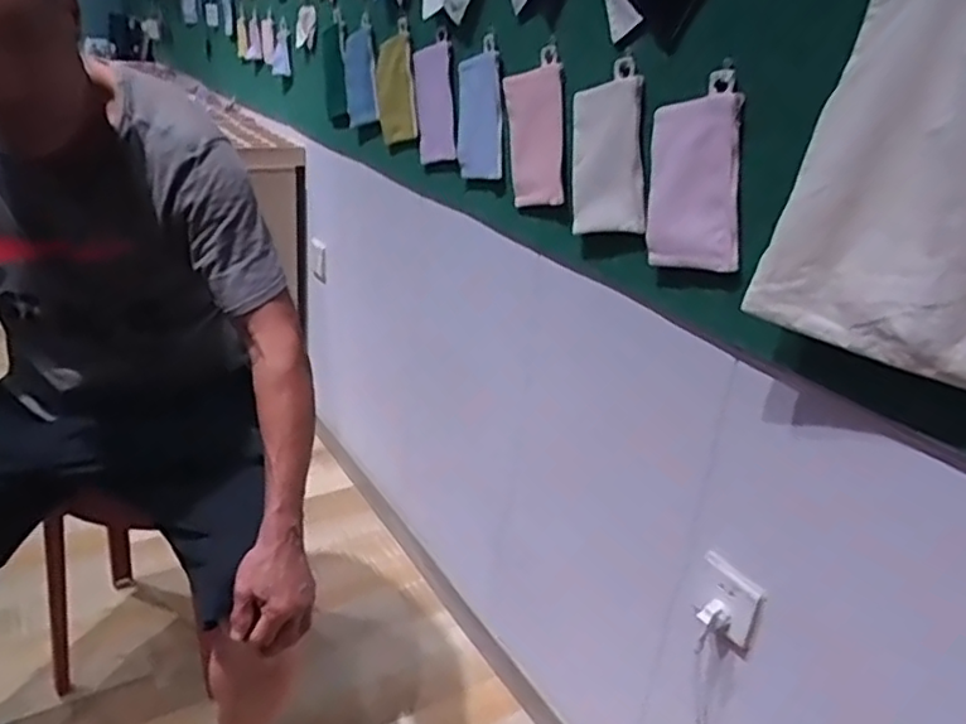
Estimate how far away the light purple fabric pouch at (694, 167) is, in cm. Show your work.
Edges: (726, 60), (720, 273)
Real size ≈ 24.4 cm
Apparent size = √((726 - 720)² + (273 - 60)²) = 213 px
Focal length ≈ 740 px
Distance = focal length · real size / apparent size = 740 · 24.4 / 213 = 84.8 cm
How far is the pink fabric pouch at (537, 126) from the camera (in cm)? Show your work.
Edges: (546, 45), (553, 206)
Real size ≈ 23.4 cm
Apparent size = √((553 - 546)² + (206 - 45)²) = 161 px
Distance = focal length · real size / apparent size = 740 · 23.4 / 161 = 107.6 cm
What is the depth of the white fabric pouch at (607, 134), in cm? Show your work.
Edges: (619, 57), (621, 232)
Real size ≈ 22.6 cm
Apparent size = √((621 - 619)² + (232 - 57)²) = 175 px
Distance = focal length · real size / apparent size = 740 · 22.6 / 175 = 95.6 cm
